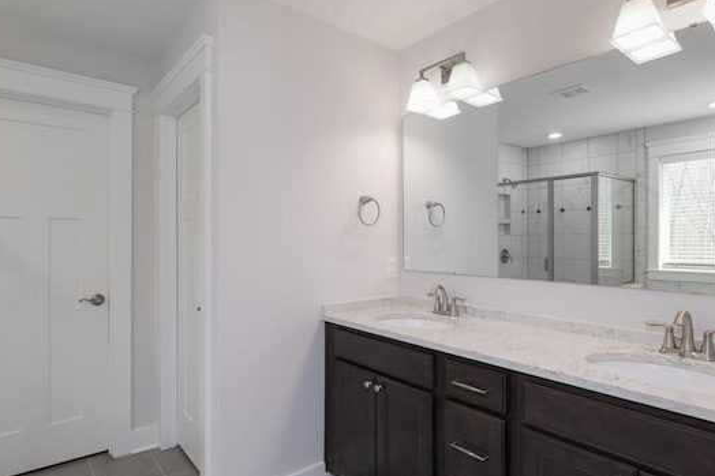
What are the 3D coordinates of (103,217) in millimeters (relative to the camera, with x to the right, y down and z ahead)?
(-1495, -119, 2425)

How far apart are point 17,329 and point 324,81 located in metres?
2.08

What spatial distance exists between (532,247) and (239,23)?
5.40 ft

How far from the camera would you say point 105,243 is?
2.43 metres

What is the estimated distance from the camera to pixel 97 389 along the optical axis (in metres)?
2.40

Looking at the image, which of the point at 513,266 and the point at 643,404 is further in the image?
the point at 513,266

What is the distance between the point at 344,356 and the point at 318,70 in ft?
4.71

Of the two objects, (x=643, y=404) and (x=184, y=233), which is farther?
(x=184, y=233)

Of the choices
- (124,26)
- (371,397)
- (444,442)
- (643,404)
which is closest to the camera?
(643,404)

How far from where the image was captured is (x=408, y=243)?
2429 millimetres

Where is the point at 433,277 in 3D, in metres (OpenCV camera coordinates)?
(0.42, 0.22, 2.30)

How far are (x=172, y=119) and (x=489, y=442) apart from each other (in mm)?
2381

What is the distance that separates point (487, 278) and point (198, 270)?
1530 millimetres

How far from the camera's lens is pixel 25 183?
2.21 m

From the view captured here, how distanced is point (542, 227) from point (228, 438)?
1.67m

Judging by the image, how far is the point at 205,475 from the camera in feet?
6.06

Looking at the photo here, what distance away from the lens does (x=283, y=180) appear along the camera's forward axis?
6.45 feet

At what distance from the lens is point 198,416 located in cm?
222

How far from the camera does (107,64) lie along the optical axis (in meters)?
2.41

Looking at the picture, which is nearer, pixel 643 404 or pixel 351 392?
pixel 643 404

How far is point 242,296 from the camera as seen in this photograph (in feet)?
6.01

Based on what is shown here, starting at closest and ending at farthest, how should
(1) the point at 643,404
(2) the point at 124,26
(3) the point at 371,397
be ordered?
(1) the point at 643,404
(3) the point at 371,397
(2) the point at 124,26

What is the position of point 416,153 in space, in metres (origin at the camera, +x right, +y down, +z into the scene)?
(0.34, -0.49, 2.39)
